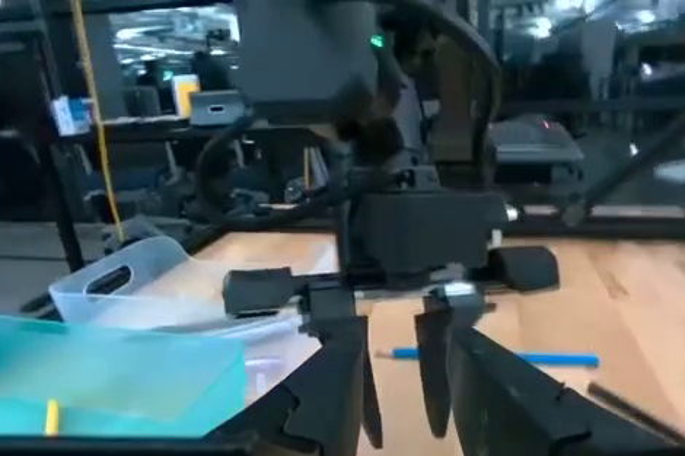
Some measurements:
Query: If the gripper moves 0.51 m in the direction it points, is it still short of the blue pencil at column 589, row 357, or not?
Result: No
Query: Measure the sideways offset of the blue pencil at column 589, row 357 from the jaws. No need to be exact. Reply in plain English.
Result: Lining my fingers up with the blue pencil at column 589, row 357 takes a sideways move of 6 in right.
